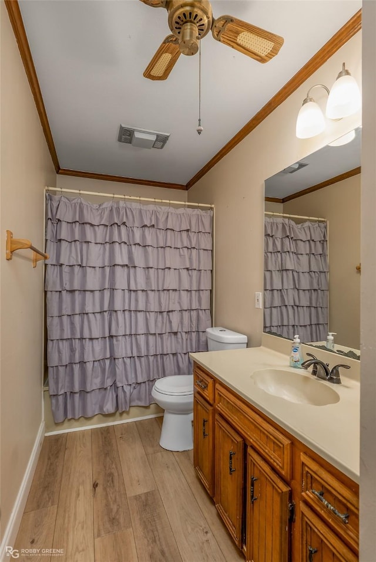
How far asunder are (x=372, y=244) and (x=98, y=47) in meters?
1.72

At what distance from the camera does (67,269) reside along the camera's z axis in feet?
7.75

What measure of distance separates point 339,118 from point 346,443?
4.58 feet

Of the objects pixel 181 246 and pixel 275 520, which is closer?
pixel 275 520

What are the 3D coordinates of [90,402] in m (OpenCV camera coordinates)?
(-0.85, 1.06, 2.43)

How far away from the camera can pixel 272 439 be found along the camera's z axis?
1.01 m

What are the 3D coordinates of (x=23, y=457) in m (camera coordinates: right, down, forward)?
(-0.95, 1.02, 1.60)

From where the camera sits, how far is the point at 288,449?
940 millimetres

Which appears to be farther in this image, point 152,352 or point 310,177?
point 152,352

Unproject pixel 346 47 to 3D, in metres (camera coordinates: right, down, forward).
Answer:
(0.77, -1.14, 1.36)

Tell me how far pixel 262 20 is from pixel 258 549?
2291 millimetres

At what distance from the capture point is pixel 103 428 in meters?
2.46

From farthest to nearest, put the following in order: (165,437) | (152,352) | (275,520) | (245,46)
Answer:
(152,352) → (165,437) → (245,46) → (275,520)

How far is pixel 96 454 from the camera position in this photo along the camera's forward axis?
208cm

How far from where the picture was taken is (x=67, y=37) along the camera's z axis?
4.59ft

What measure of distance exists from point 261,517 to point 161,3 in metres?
1.94

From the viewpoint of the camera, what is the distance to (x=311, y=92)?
1.55m

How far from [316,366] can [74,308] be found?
1908 mm

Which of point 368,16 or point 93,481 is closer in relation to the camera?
point 368,16

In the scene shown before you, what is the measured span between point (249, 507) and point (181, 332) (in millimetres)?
1653

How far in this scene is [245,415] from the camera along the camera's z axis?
1199 mm

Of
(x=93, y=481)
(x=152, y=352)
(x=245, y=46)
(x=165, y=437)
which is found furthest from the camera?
(x=152, y=352)

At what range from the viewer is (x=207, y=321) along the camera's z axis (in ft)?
9.09
